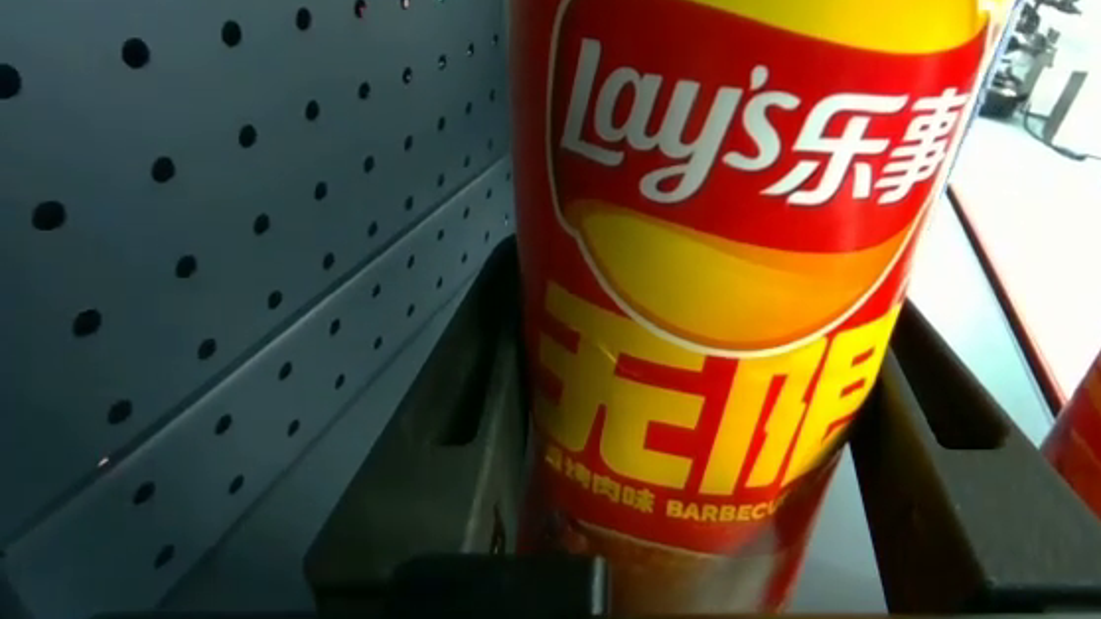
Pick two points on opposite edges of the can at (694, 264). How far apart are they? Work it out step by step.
Actual span: about 4.7 cm
Edge pixels: (521, 264), (908, 264)
Apparent span = 908 - 521 = 387 px
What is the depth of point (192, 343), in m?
0.175
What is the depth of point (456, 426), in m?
0.084
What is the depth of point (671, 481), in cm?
8.4
